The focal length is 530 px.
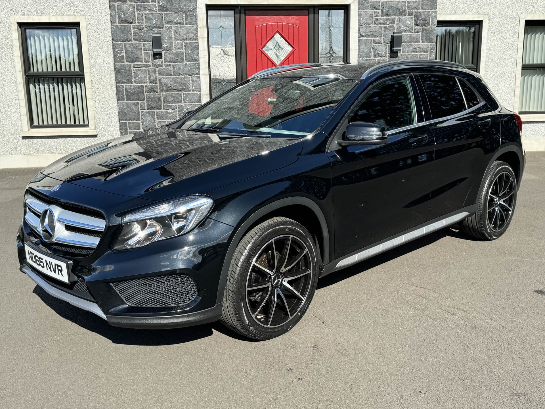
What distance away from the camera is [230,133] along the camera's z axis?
405cm

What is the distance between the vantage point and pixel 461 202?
484 centimetres

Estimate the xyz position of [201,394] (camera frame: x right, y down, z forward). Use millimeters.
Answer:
(-391, 1038, 2879)

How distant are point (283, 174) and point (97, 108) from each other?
7575mm

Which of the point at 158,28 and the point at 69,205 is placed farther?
the point at 158,28

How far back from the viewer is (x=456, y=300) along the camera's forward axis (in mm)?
4012

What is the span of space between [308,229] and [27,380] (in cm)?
197

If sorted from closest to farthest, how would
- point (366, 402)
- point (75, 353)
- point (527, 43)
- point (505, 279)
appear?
point (366, 402)
point (75, 353)
point (505, 279)
point (527, 43)

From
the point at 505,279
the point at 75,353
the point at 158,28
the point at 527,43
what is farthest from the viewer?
the point at 527,43

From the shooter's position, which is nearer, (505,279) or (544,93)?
(505,279)

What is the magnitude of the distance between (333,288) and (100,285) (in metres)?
1.99

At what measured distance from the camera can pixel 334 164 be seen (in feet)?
11.9

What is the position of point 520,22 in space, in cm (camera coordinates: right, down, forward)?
(508, -373, 1080)

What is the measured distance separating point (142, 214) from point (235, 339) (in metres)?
1.11

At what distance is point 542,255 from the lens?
16.2 feet

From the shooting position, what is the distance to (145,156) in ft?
11.8

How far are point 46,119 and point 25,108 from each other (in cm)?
45

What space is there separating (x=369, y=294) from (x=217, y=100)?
2.29 metres

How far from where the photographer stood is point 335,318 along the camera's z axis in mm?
3746

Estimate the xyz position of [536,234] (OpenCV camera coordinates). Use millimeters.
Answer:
(2789, 319, 5555)

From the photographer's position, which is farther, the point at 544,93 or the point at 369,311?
the point at 544,93

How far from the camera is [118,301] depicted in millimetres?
2971

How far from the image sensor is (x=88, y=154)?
397cm
